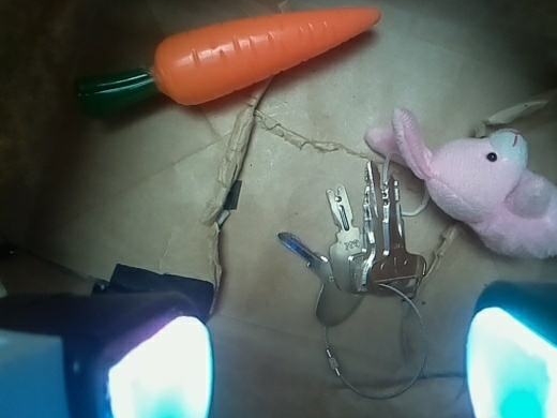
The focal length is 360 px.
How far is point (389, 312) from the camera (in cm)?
17.0
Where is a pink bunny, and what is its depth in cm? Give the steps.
Location: (479, 181)
Endpoints: (456, 219), (524, 140)
Size in pixels = sqrt((524 - 456)**2 + (219 - 140)**2) = 104 px
True size ~ 4.0 cm
Depth = focal length * true size / size in pixels = 360 * 4.0 / 104 = 13.8 cm
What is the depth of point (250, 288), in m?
0.167
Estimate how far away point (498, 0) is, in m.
0.154
